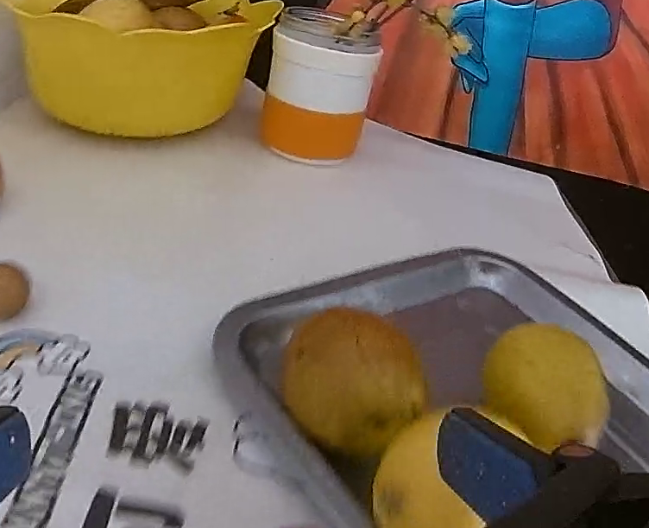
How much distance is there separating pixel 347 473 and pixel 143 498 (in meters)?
0.075

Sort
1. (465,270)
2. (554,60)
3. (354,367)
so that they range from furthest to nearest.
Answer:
(554,60) > (465,270) > (354,367)

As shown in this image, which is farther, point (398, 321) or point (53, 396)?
point (398, 321)

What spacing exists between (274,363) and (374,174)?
0.244m

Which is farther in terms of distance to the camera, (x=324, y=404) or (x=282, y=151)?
(x=282, y=151)

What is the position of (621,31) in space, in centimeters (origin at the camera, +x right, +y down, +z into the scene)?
(42.1, -31.4, 77.6)

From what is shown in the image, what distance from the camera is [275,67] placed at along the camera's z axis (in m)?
0.451

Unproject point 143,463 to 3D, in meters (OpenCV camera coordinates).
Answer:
(-0.064, 0.072, 0.216)

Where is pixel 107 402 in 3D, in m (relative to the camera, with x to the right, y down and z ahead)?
(-0.084, 0.055, 0.236)

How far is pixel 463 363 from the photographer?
11.91 inches

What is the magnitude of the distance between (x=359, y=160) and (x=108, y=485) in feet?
1.158

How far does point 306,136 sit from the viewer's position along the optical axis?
0.460m

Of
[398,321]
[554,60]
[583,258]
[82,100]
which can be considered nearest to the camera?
[398,321]

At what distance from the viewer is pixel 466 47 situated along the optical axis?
2.571 feet

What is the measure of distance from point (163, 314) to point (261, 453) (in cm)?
9.0

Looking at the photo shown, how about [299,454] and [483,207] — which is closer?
[299,454]

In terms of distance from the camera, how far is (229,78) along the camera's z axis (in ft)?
1.444

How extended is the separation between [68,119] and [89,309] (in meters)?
0.200

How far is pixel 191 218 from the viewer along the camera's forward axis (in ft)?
1.215

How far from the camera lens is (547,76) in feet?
2.652

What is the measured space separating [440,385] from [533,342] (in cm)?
5.9

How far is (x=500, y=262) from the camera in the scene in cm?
36.3

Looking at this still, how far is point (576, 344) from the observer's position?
0.240 metres
